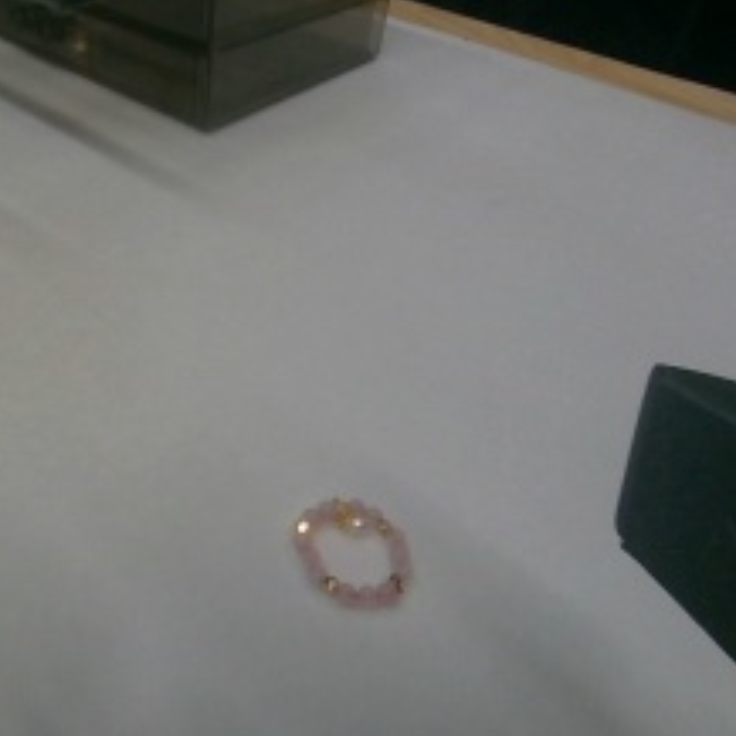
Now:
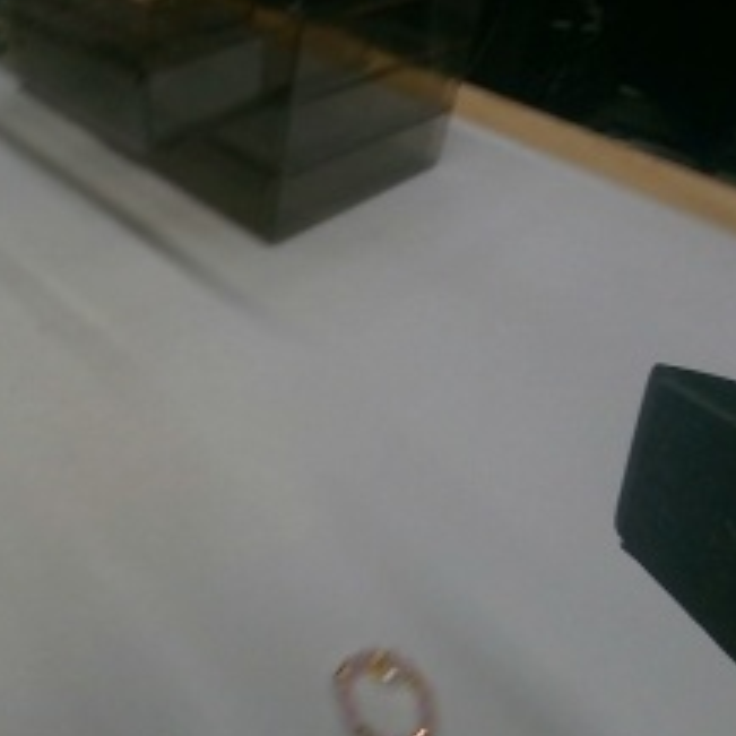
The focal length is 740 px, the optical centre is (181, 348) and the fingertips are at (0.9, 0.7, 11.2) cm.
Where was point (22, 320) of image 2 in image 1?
out of view
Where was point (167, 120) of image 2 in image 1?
out of view
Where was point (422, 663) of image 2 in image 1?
[391, 516]
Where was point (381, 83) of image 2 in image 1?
out of view
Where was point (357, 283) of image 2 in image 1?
[301, 166]
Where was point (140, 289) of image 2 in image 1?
[66, 180]
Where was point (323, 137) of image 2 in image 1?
[255, 12]
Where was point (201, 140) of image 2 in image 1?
[123, 24]
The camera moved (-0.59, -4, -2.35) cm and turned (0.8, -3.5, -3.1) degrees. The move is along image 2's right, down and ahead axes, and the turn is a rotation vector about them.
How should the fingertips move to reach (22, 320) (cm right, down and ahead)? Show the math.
In image 1: out of view, so can't triangulate
Depth ≈ 30.2 cm
Right of the camera = (x - centre x) · depth / focal length = (22 - 181) · 30.2 / 740 = -6.5 cm
Down from the camera = (y - centre y) · depth / focal length = (320 - 348) · 30.2 / 740 = -1.1 cm
Offset = (right, down, depth) - fingertips = (-6.5, -1.1, 30.2) - (0.9, 0.7, 11.2) = (-7.4, -1.8, 19.0) cm
Would closing now pinch that exact spot? no
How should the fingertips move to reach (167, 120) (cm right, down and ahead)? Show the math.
In image 1: out of view, so can't triangulate
Depth ≈ 26.8 cm
Right of the camera = (x - centre x) · depth / focal length = (167 - 181) · 26.8 / 740 = -0.5 cm
Down from the camera = (y - centre y) · depth / focal length = (120 - 348) · 26.8 / 740 = -8.3 cm
Offset = (right, down, depth) - fingertips = (-0.5, -8.3, 26.8) - (0.9, 0.7, 11.2) = (-1.4, -9.0, 15.6) cm
Would closing now pinch that exact spot? no
